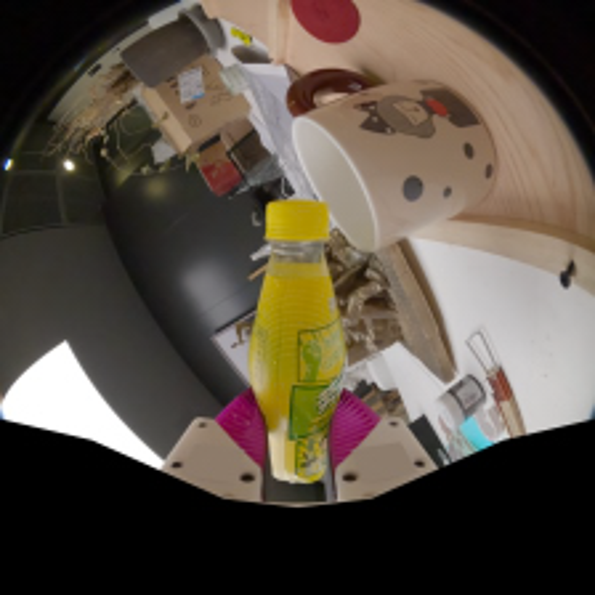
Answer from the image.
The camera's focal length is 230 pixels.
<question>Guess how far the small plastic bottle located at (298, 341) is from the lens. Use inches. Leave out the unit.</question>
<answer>4.0</answer>
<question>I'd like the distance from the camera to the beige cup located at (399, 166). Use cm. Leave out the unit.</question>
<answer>7.3</answer>
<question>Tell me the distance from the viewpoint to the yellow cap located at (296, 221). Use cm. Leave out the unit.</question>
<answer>9.7</answer>
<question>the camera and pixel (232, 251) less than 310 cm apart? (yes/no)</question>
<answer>Yes</answer>
